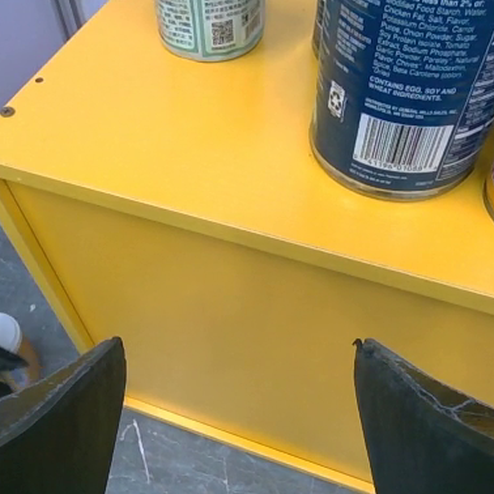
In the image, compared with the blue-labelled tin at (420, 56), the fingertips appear lower.
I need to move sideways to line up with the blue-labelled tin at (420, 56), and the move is 6.5 centimetres right.
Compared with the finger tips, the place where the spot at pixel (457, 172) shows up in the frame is higher.
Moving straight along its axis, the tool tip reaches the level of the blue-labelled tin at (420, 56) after 9.8 centimetres.
